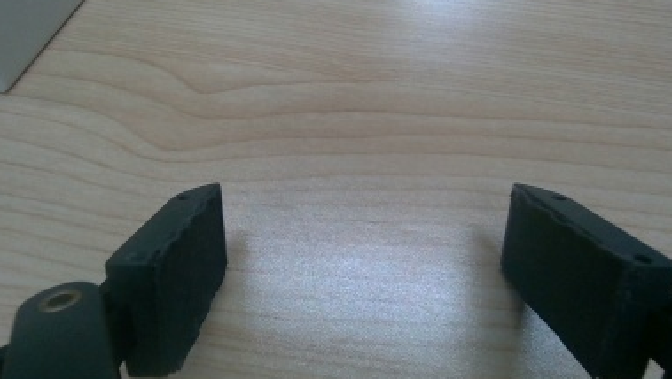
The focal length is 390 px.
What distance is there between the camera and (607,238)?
0.217 ft

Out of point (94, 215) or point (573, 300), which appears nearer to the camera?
point (573, 300)

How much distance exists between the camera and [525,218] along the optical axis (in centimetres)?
8.3

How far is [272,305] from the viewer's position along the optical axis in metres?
0.101

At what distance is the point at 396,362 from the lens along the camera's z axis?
9.5 cm

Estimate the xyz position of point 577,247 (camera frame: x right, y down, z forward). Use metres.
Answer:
(0.043, 0.010, 0.069)

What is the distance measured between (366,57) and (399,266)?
80mm

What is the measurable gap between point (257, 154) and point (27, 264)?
71mm

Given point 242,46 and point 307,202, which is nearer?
point 307,202

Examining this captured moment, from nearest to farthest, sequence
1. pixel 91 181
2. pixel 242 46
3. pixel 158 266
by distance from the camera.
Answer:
pixel 158 266, pixel 91 181, pixel 242 46

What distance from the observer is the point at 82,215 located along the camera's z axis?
11.3 centimetres

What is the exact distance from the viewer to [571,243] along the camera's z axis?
0.070m

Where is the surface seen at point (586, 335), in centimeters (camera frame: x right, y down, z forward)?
(4.4, 2.6, 6.7)

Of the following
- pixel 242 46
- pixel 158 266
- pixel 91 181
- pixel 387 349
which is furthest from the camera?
pixel 242 46

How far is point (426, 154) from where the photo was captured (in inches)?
4.87

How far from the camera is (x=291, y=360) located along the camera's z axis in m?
0.095

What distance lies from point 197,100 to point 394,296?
0.304 feet

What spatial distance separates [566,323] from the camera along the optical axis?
0.236 feet

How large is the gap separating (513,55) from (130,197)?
142 millimetres

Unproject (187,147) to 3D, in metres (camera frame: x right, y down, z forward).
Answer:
(-0.048, -0.014, 0.124)

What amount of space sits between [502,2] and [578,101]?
0.055 metres

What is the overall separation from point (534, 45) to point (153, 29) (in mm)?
148
